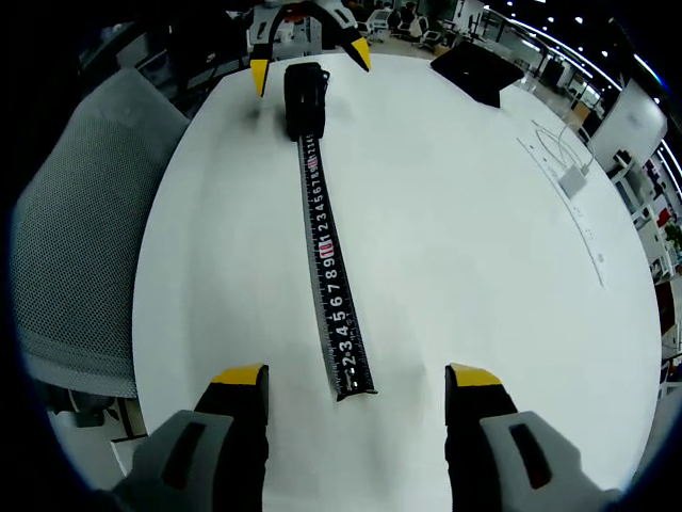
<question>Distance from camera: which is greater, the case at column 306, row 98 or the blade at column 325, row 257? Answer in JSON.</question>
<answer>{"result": "case"}</answer>
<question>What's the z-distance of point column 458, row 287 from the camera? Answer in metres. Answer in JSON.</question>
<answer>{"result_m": 0.165}</answer>
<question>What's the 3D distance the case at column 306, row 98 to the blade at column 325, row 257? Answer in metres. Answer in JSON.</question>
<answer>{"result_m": 0.169}</answer>
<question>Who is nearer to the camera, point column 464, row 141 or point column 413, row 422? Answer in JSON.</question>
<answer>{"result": "point column 413, row 422"}</answer>
